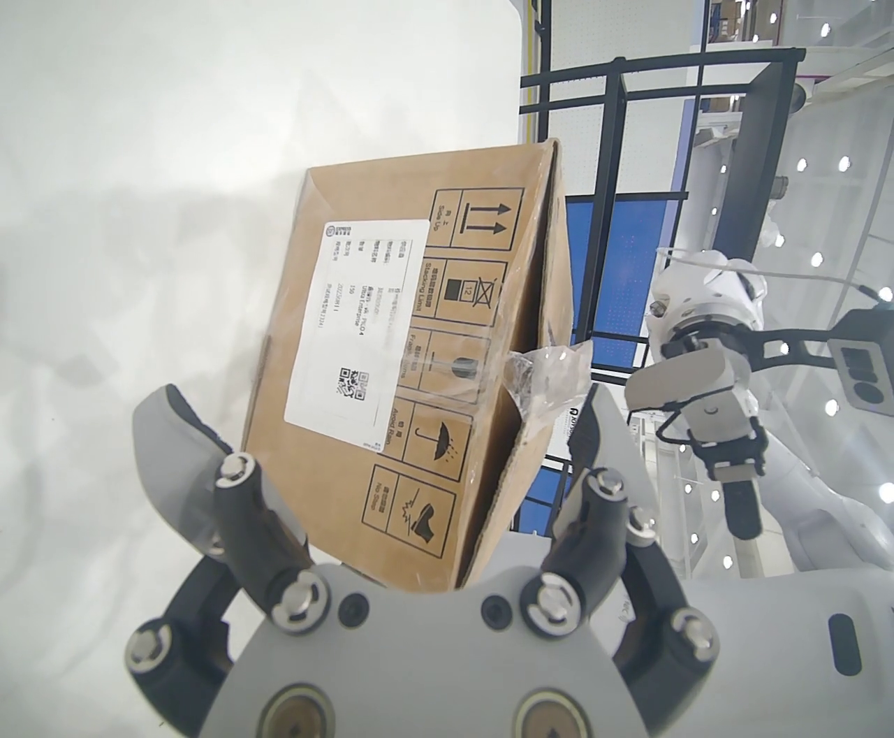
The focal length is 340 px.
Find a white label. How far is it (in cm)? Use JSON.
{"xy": [355, 326], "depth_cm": 19.0}
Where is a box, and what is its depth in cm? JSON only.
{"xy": [420, 270], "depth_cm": 17.5}
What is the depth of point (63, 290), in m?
0.128
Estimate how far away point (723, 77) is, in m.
1.957
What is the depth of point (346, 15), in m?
0.223
